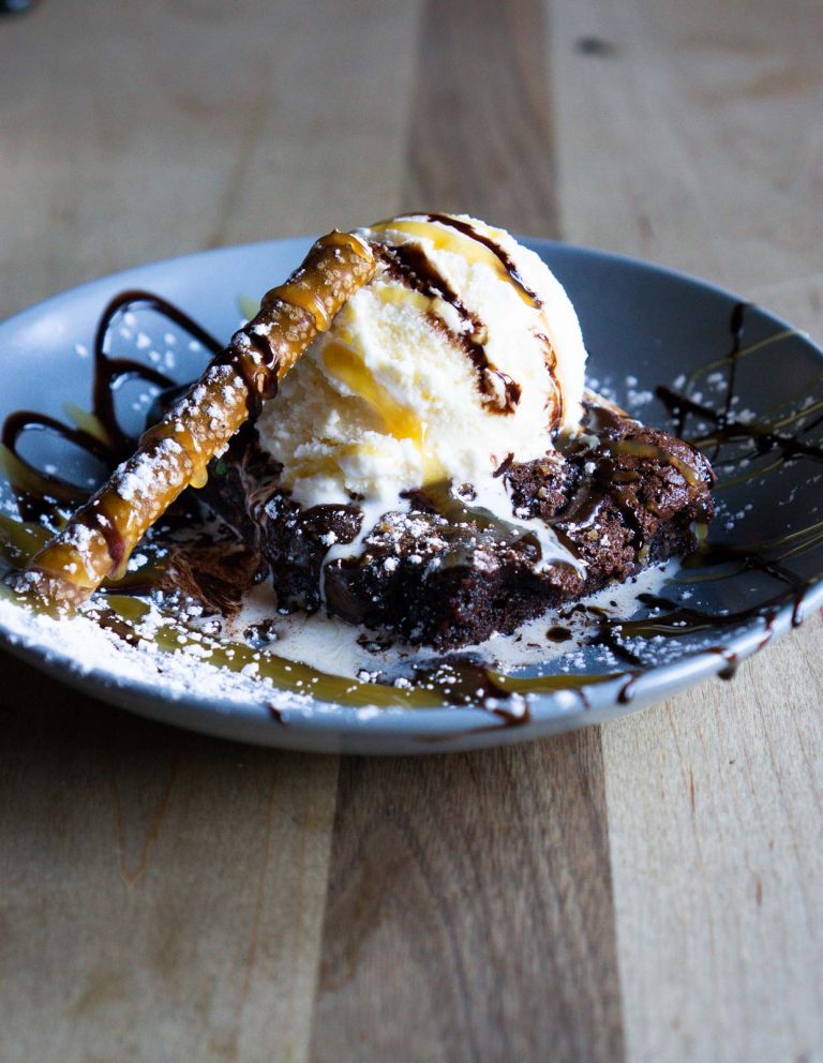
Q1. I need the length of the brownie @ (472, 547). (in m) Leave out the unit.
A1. 0.093

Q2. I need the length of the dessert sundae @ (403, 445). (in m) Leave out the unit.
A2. 0.138

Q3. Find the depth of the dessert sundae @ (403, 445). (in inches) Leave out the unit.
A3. 14.1

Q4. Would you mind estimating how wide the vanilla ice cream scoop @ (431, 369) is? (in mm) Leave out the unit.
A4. 67

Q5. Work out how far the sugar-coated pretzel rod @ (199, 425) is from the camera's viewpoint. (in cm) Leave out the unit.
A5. 34.7

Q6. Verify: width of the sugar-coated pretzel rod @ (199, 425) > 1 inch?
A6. no

